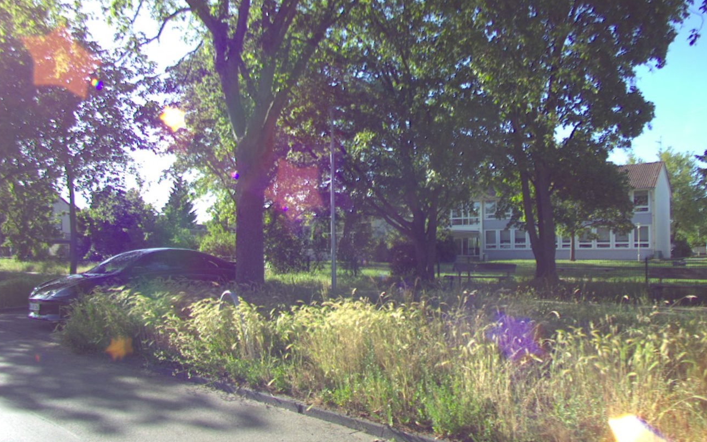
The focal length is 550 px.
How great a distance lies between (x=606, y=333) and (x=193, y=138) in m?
17.8

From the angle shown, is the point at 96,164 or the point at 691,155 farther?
the point at 691,155

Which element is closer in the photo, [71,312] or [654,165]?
[71,312]

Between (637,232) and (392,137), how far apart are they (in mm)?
48192

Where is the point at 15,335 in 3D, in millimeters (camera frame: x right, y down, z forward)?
(-6258, 2058, 9804)

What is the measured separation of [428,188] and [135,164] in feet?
46.4

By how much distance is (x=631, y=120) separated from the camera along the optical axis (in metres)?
16.0

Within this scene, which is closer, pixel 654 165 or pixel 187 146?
pixel 187 146

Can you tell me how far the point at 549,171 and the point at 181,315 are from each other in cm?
1154

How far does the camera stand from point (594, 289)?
13224 mm

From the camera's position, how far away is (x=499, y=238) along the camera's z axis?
217 ft

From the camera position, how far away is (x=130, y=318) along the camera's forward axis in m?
7.49

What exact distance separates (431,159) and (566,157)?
3.81m

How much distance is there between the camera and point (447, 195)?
1849cm

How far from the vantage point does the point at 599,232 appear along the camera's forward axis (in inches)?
2357

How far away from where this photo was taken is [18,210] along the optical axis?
145ft

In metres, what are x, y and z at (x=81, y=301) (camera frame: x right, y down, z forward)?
(-4.28, 1.23, 8.42)

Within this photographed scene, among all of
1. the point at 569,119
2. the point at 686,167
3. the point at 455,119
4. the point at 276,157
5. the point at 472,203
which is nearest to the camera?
the point at 276,157

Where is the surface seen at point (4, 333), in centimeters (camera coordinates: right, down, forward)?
(-666, 208, 1012)

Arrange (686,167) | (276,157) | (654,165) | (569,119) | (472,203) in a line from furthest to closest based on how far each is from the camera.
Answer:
(686,167) → (654,165) → (472,203) → (569,119) → (276,157)

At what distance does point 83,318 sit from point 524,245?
199ft

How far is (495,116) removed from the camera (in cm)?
1369

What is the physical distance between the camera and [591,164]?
14597 mm
